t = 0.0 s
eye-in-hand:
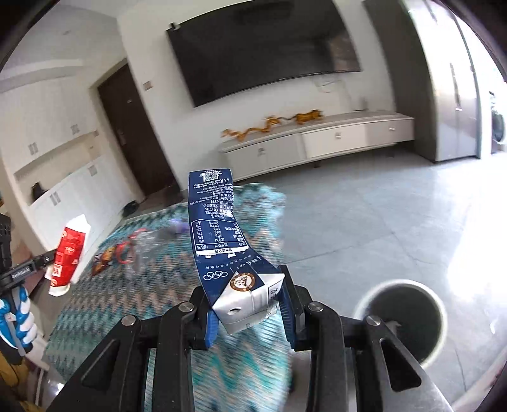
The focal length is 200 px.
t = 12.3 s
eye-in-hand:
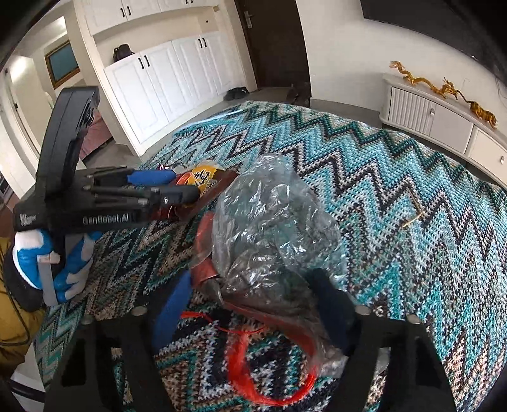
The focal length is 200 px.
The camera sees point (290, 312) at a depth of 3.9 inches.
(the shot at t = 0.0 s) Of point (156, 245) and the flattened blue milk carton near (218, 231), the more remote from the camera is point (156, 245).
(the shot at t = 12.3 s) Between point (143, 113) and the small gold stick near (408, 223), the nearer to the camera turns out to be the small gold stick near (408, 223).
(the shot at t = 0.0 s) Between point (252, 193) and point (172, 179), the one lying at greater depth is point (172, 179).
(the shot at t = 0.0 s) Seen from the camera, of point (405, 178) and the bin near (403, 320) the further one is point (405, 178).
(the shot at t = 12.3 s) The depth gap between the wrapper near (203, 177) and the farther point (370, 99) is 32.3 inches.
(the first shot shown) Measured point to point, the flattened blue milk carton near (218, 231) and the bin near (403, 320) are 23.4 inches apart.
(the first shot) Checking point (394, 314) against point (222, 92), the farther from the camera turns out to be point (222, 92).
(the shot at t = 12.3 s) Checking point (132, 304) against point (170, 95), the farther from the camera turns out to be point (170, 95).
